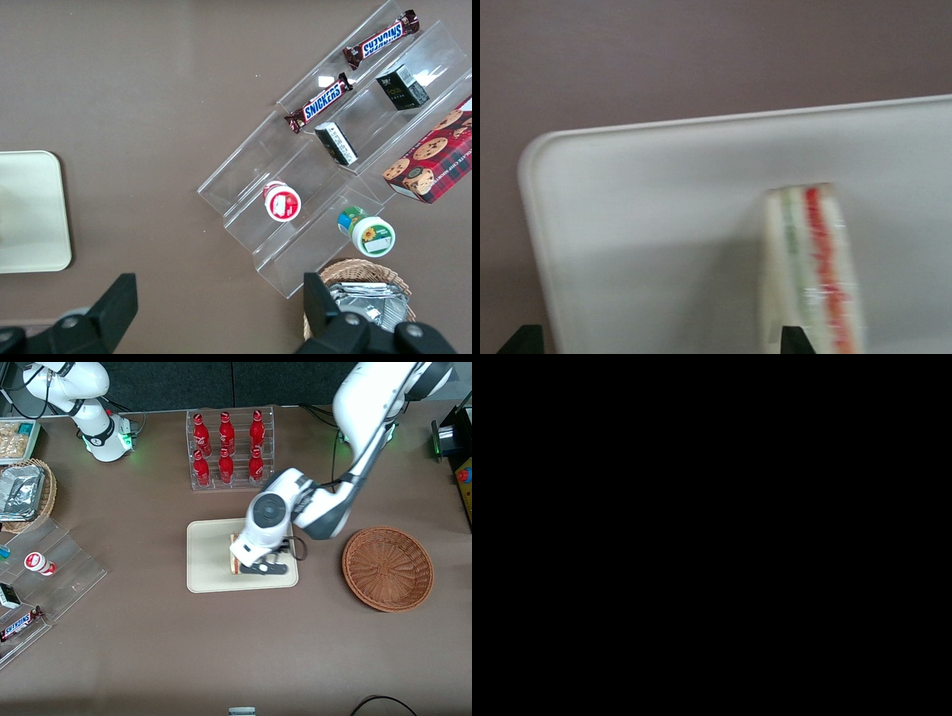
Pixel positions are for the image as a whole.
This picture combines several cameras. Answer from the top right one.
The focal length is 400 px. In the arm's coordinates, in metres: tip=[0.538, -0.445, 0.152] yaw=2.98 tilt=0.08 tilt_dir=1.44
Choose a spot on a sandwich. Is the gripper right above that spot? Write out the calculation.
Sandwich: at (814, 274)
Spot straight below the gripper: (677, 222)
Offset right in the image: about 0.085 m
Offset up in the image: about -0.013 m
Image right, in the arm's axes = (cos(yaw), sin(yaw)) = (cos(2.98), sin(2.98)) = (-0.987, 0.161)
Image up, in the arm's axes = (-sin(yaw), cos(yaw)) = (-0.161, -0.987)
Move = offset right * image right + offset up * image up = 0.085 * (-0.987, 0.161) + (-0.013) * (-0.161, -0.987) = (-0.082, 0.027) m
New position = tip + move = (0.538, -0.445) + (-0.082, 0.027) = (0.456, -0.418) m
Distance to move = sqrt((-0.082)^2 + 0.027^2) = 0.086 m
Lined up (within 0.02 m)? 0.086 >= 0.02, so no
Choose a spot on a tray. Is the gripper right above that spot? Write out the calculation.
Tray: at (651, 258)
Spot straight below the gripper: (677, 222)
Offset right in the image: about -0.022 m
Offset up in the image: about -0.029 m
Image right, in the arm's axes = (cos(yaw), sin(yaw)) = (cos(2.98), sin(2.98)) = (-0.987, 0.161)
Image up, in the arm's axes = (-sin(yaw), cos(yaw)) = (-0.161, -0.987)
Move = offset right * image right + offset up * image up = -0.022 * (-0.987, 0.161) + (-0.029) * (-0.161, -0.987) = (0.026, 0.025) m
New position = tip + move = (0.538, -0.445) + (0.026, 0.025) = (0.564, -0.420) m
Distance to move = sqrt(0.026^2 + 0.025^2) = 0.036 m
Lined up (within 0.02 m)? 0.036 >= 0.02, so no
